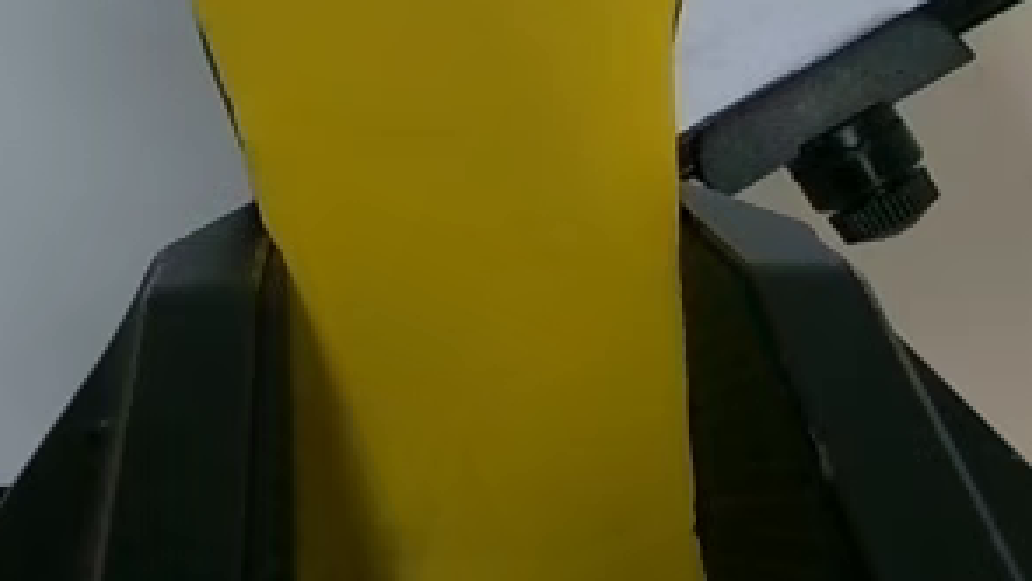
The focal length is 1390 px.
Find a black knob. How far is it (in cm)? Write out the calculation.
Location: (862, 176)
Opposite edges: (837, 126), (896, 234)
Size in the image = √((896 − 837)² + (234 − 126)²) = 123 px
Actual size ≈ 1.4 cm
Distance = focal length × actual size / size in the image = 1390 × 1.4 / 123 = 15.8 cm
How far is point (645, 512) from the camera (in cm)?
8.4
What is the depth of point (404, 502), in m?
0.085
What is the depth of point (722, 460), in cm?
7.9
